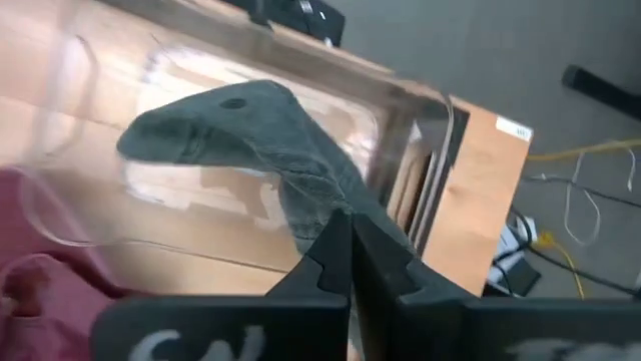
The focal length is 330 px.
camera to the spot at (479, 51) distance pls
Depth: 128.4 centimeters.
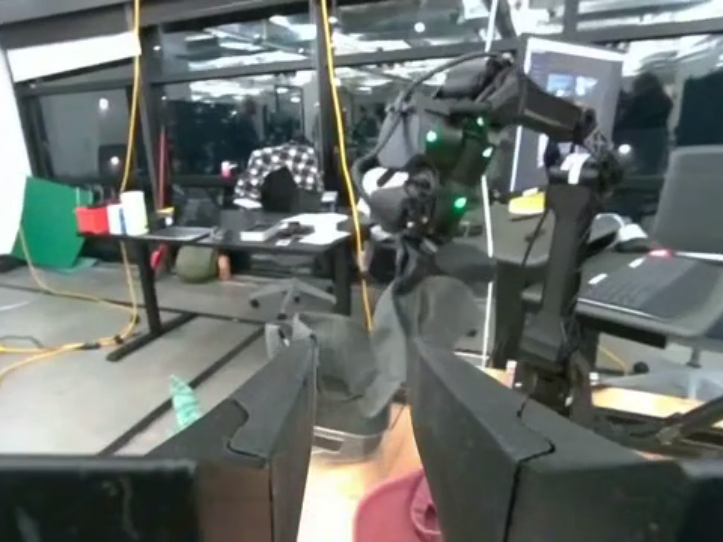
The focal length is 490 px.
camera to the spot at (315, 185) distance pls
Depth: 346.9 centimeters.
